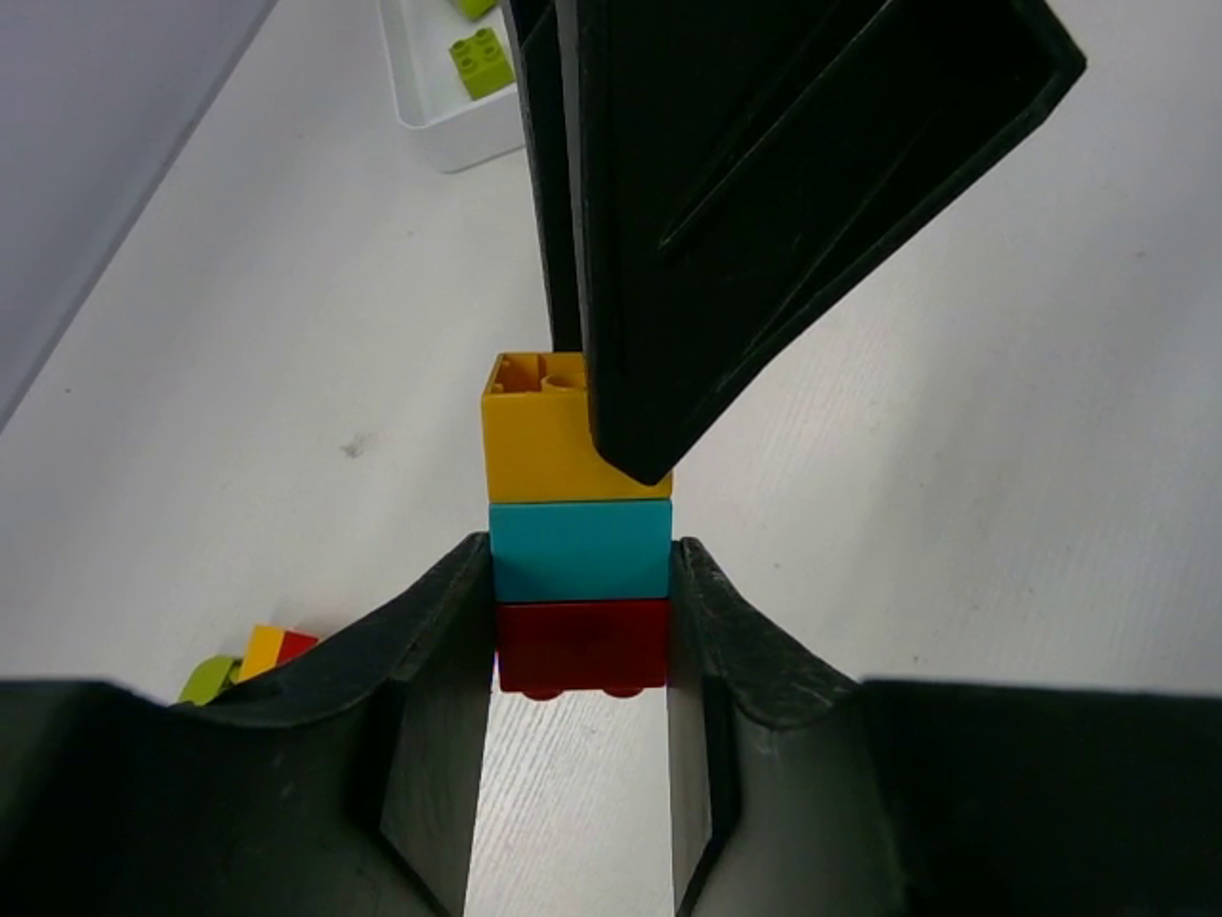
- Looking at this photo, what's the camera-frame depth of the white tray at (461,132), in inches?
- 17.3 in from the camera.
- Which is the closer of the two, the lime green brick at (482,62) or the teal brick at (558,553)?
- The teal brick, it seems.
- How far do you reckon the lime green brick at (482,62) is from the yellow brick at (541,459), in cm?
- 42.7 cm or so.
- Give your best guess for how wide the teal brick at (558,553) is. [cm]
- Approximately 1.7 cm.
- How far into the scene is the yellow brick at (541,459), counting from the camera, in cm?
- The depth is 12.4 cm.
